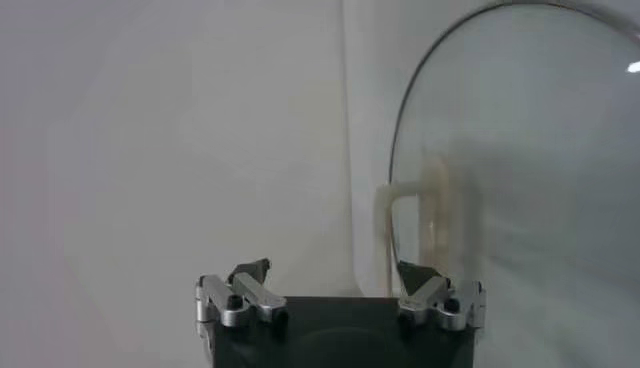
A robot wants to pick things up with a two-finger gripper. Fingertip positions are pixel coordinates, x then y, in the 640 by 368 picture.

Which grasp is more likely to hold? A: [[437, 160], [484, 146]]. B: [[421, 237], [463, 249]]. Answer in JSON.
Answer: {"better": "B", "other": "finger_hits_object"}

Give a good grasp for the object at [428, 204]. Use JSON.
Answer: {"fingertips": [[417, 230], [467, 220]]}

